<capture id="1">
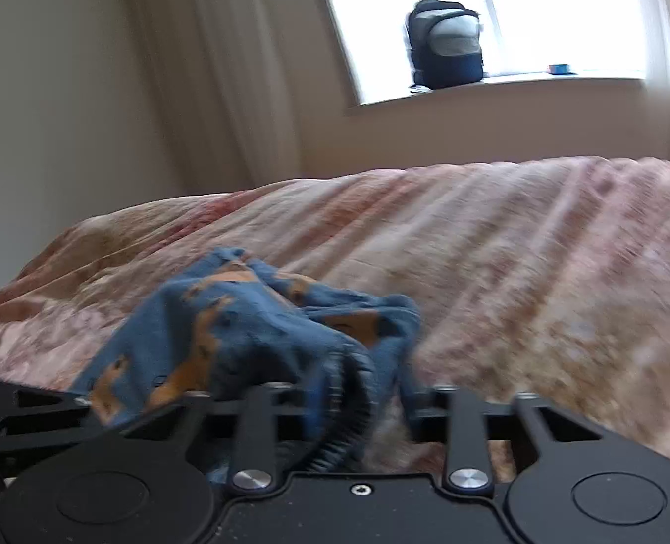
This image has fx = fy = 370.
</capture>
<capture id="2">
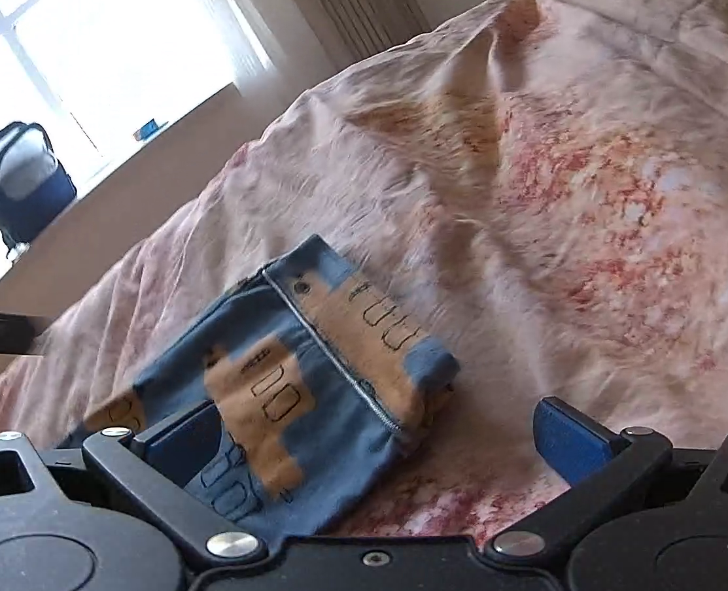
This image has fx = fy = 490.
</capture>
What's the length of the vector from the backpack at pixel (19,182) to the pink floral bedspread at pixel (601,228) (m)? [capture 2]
About 1.85 meters
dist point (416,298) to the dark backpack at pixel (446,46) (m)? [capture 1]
About 1.59 meters
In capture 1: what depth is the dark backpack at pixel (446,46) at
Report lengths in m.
About 1.37 meters
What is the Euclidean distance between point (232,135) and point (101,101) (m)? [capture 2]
About 0.87 meters
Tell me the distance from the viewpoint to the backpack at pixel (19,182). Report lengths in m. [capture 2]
About 1.40 meters
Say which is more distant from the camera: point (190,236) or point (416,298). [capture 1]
Point (190,236)
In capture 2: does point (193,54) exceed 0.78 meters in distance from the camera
Yes
